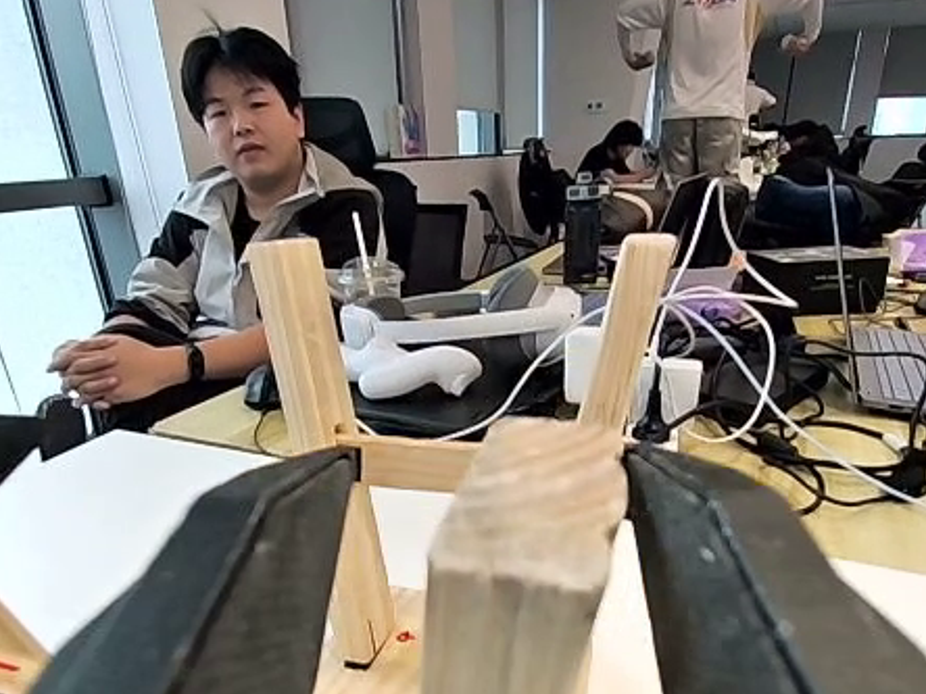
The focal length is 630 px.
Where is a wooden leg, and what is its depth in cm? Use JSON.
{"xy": [518, 574], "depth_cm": 8.6}
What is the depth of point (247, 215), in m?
1.137
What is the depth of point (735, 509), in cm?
7.2
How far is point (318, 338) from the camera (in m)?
0.285
